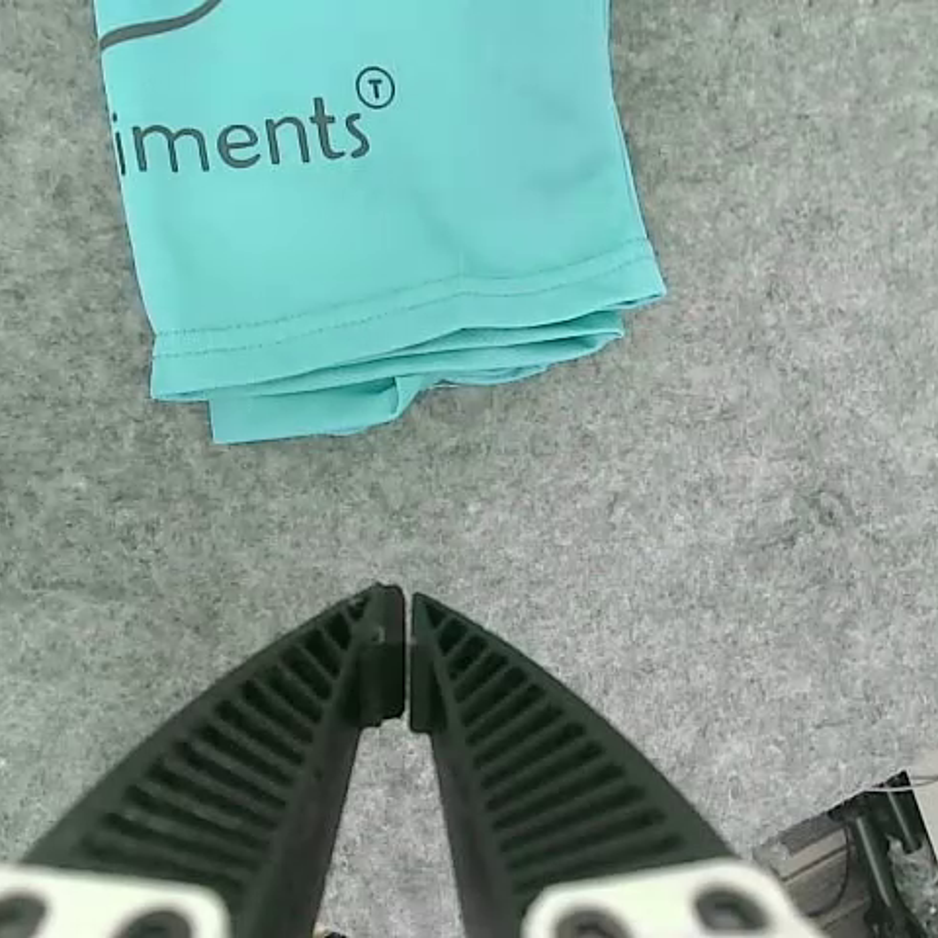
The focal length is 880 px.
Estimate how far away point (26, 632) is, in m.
0.265
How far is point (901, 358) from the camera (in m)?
0.317
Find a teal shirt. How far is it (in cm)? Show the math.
Pixel: (374, 194)
Endpoints: (130, 231), (628, 153)
Size in the image = √((628 - 130)² + (231 - 153)²) = 504 px
Actual size ≈ 14.6 cm
Distance = focal length × actual size / size in the image = 880 × 14.6 / 504 = 25.5 cm
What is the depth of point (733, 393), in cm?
30.5
